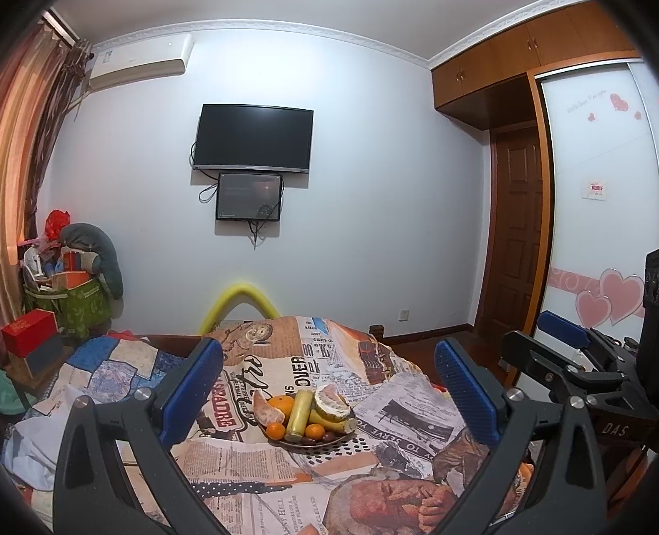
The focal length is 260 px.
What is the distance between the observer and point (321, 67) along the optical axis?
146.6 cm

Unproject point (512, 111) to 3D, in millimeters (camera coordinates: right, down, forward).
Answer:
(1469, -1254, 1378)

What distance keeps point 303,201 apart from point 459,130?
1.63m

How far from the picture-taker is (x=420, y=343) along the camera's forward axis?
2113mm

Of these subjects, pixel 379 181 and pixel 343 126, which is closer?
pixel 343 126

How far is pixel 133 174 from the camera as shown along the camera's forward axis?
1.24m

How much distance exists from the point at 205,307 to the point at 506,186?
264.1cm

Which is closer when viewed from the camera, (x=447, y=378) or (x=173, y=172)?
(x=447, y=378)

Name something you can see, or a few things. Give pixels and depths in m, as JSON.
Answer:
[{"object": "banana", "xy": [334, 421], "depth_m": 0.409}, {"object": "plate", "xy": [324, 444], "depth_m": 0.373}]

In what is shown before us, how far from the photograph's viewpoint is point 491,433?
54 mm

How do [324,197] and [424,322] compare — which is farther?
[424,322]

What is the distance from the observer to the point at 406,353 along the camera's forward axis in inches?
75.94

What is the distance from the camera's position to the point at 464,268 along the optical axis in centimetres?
219.3

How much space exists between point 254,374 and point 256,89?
170.1 cm

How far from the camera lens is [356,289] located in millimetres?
1870

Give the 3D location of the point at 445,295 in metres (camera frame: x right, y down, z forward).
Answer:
(1.069, 0.257, 2.180)

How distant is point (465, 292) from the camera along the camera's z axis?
2259 mm

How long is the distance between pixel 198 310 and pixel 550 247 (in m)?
2.16
